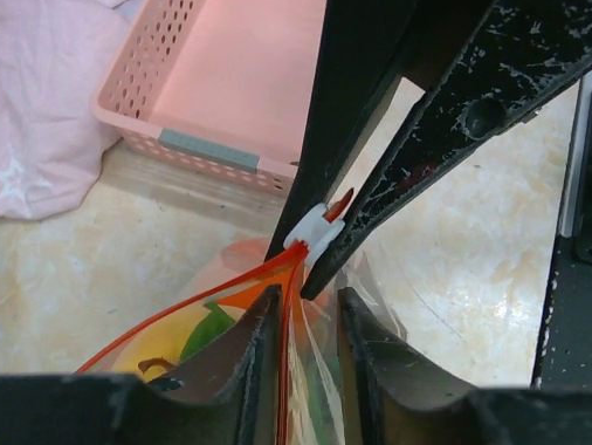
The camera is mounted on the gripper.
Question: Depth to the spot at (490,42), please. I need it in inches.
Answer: Approx. 3.2 inches.

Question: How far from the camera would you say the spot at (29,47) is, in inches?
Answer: Approx. 16.1 inches.

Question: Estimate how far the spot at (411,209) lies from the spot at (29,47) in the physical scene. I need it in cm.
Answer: Approx. 37.0 centimeters.

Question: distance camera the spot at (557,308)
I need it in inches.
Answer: Approx. 15.6 inches.

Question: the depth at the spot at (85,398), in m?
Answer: Approx. 0.033 meters.

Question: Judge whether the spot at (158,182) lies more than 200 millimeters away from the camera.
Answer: Yes.

